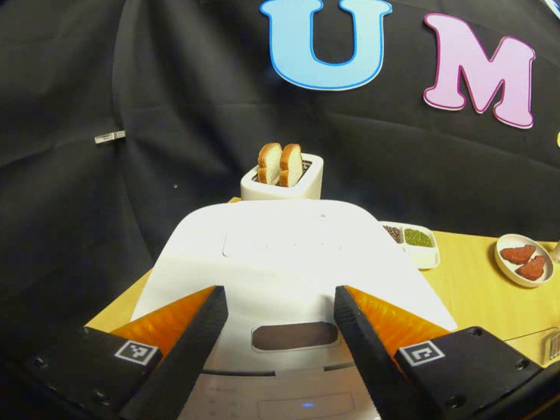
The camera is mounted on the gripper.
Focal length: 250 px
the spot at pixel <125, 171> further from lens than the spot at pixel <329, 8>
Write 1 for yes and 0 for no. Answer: 1
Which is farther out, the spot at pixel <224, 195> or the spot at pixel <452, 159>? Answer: the spot at pixel <224, 195>
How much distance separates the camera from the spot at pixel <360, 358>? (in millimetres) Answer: ~94 millimetres
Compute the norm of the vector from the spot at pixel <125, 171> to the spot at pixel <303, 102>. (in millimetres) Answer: ~624 millimetres
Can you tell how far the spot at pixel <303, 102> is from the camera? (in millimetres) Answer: ~539 millimetres
